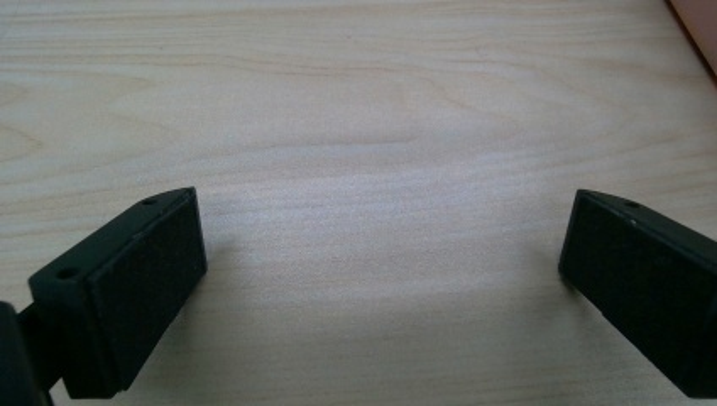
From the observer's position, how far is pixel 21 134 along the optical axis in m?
0.12

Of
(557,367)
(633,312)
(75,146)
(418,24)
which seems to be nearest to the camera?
(633,312)

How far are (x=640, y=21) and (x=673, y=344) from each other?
13.6 cm

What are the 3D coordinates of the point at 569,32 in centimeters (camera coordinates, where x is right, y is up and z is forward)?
(8.1, 6.6, 14.0)

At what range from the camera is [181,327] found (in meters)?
0.10

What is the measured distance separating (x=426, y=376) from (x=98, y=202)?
10.8 cm

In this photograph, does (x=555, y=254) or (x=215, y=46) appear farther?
(x=215, y=46)

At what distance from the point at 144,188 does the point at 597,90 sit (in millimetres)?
157

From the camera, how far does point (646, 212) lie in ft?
0.24

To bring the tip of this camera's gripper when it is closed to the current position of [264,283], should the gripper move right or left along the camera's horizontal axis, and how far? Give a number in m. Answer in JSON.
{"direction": "left", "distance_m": 0.036}

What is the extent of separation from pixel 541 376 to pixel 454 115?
82mm

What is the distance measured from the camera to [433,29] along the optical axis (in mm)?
139

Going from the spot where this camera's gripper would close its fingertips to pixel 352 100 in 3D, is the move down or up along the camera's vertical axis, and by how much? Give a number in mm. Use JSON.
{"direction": "up", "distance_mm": 37}

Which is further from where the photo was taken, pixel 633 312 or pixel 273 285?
pixel 273 285

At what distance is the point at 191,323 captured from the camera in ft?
0.32

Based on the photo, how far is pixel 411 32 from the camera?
0.14 m

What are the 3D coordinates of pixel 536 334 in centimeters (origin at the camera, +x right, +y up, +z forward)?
(4.8, -3.6, 9.9)

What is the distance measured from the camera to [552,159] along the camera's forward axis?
119mm

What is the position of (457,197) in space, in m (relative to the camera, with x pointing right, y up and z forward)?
(0.031, 0.002, 0.114)

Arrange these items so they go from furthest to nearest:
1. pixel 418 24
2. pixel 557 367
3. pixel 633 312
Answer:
pixel 418 24 > pixel 557 367 > pixel 633 312

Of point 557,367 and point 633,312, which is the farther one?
point 557,367

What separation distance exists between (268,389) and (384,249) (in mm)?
48

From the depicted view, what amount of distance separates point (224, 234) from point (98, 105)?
0.07m

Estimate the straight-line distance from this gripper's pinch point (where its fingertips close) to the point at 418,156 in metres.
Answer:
0.02

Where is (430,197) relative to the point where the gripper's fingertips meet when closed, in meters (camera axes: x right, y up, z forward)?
(0.012, 0.004, 0.002)

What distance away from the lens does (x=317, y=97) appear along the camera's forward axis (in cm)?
12.6

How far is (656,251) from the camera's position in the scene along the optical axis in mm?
66
